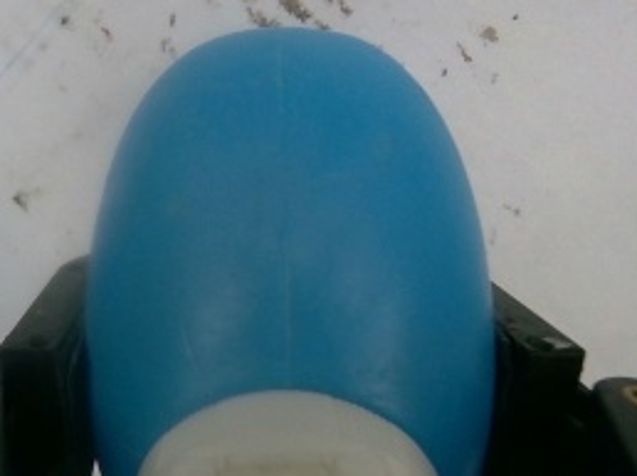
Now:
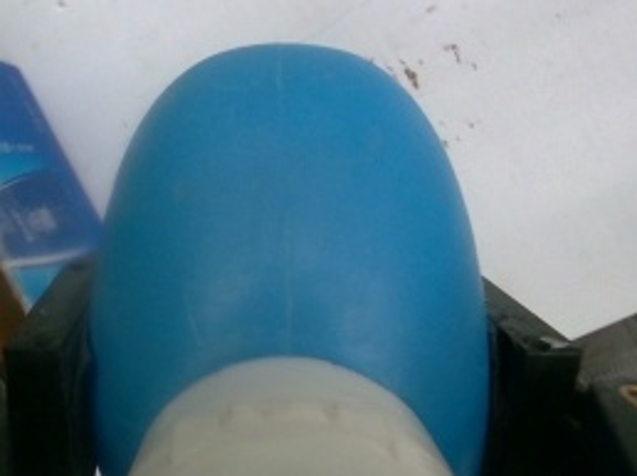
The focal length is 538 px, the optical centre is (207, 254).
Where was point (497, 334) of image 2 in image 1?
on the gripper
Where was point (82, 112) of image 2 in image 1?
out of view
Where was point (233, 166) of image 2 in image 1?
moved
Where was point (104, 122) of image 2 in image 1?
out of view
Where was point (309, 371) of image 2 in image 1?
moved
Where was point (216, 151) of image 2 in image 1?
moved
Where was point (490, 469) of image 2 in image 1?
on the gripper
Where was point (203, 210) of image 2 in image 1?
moved
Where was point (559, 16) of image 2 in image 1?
out of view
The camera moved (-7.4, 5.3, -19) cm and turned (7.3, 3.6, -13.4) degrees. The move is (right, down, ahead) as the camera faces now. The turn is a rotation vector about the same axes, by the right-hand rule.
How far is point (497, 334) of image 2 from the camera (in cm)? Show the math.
Match in image 1: it moves with the camera, so can't triangulate
Estimated depth ≈ 8.2 cm
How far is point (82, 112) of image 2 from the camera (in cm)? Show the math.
Match in image 1: out of view, so can't triangulate
Estimated depth ≈ 41.8 cm
